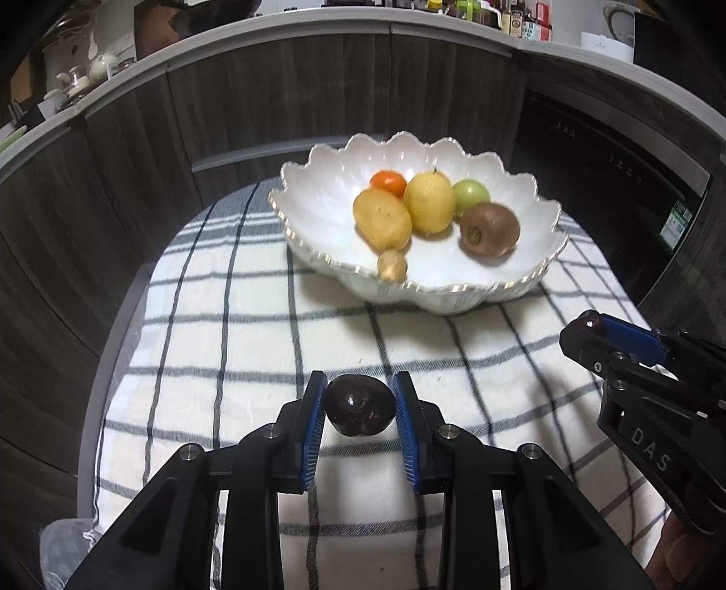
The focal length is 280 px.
Operator: Let me know the depth of the kiwi at [490, 228].
A. 8.8 in
B. 13.3 in
Robot: A
Operator: Which one is less deep in the scene, the dark cherry at [360, 411] or the yellow pear at [430, 204]?
A. the dark cherry
B. the yellow pear
Robot: A
Operator: Could you estimate how far the checked cloth at [254, 345] is from the camera?
A. 3.6 in
B. 8.0 in
C. 5.4 in
Robot: B
